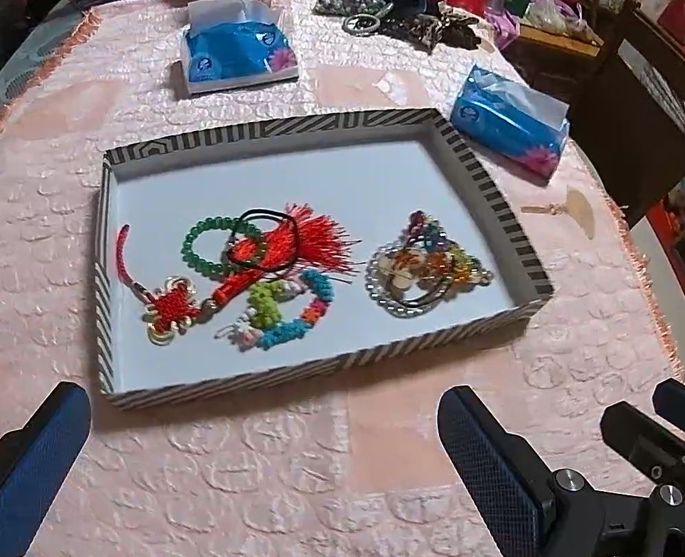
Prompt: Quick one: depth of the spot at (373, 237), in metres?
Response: 0.346 metres

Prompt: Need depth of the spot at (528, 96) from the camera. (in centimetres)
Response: 39.6 centimetres

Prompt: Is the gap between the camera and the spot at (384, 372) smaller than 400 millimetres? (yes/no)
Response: yes

